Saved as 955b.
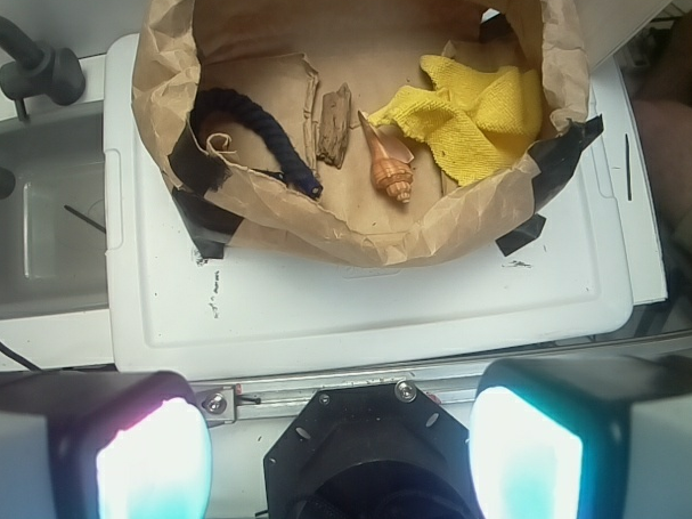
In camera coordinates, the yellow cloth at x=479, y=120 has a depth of 273 millimeters.
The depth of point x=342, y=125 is 299 millimeters.
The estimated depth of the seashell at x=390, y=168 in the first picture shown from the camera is 280 millimeters.
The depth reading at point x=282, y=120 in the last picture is 304 millimeters.
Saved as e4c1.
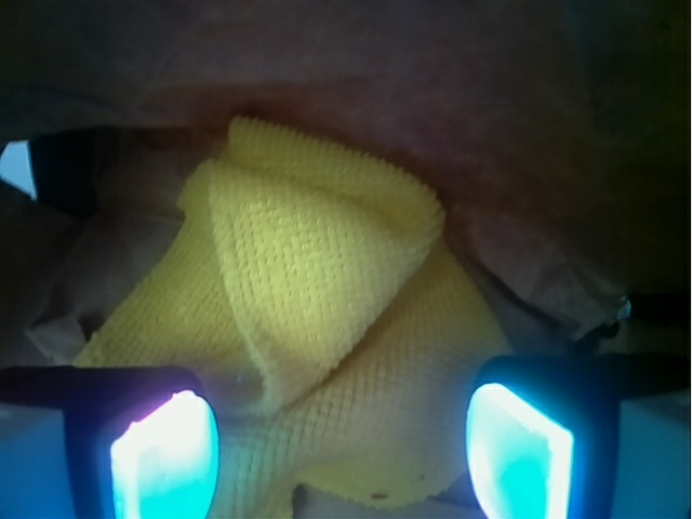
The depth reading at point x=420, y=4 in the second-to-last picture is 291 millimeters.
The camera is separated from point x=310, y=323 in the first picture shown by 295 millimeters.
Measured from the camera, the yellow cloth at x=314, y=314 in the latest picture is 71 millimeters away.
